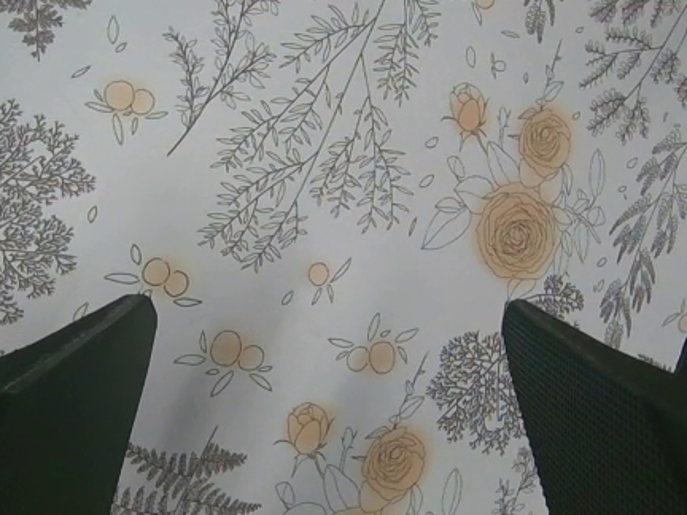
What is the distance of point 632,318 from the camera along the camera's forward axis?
286 mm

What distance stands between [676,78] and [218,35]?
213 mm

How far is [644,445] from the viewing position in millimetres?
84

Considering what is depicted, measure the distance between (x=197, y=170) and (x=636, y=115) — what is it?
0.198m

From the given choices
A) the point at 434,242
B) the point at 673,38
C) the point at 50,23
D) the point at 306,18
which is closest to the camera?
the point at 50,23

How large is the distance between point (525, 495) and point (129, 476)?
164 millimetres

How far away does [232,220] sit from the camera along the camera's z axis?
0.221m

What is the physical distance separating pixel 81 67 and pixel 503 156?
0.539 feet

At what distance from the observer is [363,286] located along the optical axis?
0.240 m

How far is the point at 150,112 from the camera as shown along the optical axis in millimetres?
209

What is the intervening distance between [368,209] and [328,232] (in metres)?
0.018

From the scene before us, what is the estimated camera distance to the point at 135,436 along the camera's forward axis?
213 millimetres

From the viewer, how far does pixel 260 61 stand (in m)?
0.221

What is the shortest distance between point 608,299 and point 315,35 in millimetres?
172

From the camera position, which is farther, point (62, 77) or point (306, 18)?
point (306, 18)

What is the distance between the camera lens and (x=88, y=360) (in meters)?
0.112

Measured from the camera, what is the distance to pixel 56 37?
0.198m

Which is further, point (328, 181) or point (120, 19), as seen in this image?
point (328, 181)

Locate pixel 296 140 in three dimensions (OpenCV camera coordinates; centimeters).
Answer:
(-1.7, -4.3, 22.8)

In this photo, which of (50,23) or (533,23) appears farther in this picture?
(533,23)

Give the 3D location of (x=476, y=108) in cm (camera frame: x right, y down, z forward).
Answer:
(5.4, -6.1, 25.3)

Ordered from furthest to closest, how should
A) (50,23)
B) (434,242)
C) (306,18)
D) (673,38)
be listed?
(673,38)
(434,242)
(306,18)
(50,23)

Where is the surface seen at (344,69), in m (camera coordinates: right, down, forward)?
(0.000, -0.071, 0.233)
